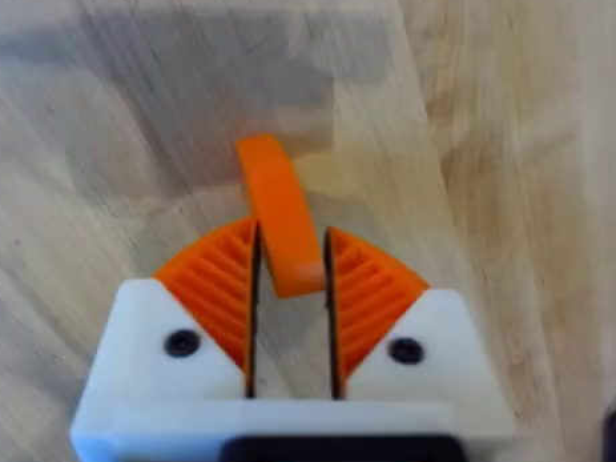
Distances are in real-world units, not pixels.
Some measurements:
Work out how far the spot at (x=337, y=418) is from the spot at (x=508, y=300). roughly 10.5in
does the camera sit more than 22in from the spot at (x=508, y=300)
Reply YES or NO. NO
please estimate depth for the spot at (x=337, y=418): roughly 4.4in
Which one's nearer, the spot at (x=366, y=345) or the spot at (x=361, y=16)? the spot at (x=366, y=345)
